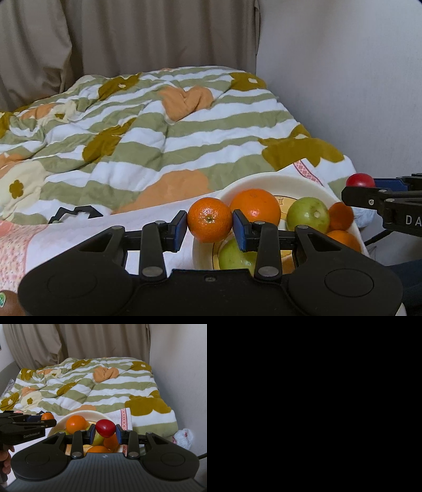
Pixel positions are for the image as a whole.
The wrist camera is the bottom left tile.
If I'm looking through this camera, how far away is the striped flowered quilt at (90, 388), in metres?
0.694 metres.
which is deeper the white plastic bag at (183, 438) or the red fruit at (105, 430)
The white plastic bag.
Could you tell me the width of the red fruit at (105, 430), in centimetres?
2.9 centimetres.
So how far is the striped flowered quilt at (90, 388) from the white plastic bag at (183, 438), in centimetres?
72.0 centimetres.
